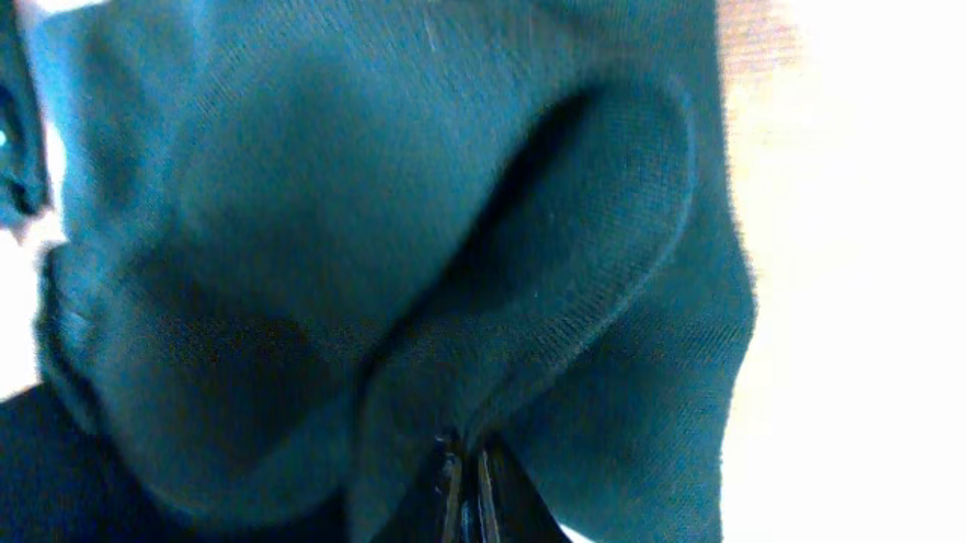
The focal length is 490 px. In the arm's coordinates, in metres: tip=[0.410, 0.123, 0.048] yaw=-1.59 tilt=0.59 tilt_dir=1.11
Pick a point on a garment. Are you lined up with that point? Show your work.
Garment: pixel (403, 248)
Spot straight below the gripper: (536, 396)
Gap right in the image ≈ -0.032 m
Gap up in the image ≈ 0.034 m
Image right, in the arm's axes = (cos(yaw), sin(yaw)) = (cos(-1.59), sin(-1.59)) = (-0.019, -1.000)
Image up, in the arm's axes = (-sin(yaw), cos(yaw)) = (1.000, -0.019)
Move = gap right × image right + gap up × image up = -0.032 × (-0.019, -1.000) + 0.034 × (1.000, -0.019) = (0.035, 0.031) m
Goal = tip + move = (0.410, 0.123) + (0.035, 0.031) = (0.445, 0.154) m
Distance to move = √(0.035² + 0.031²) = 0.047 m
Lined up (within 0.02 m)? 0.047 ≥ 0.02, so no
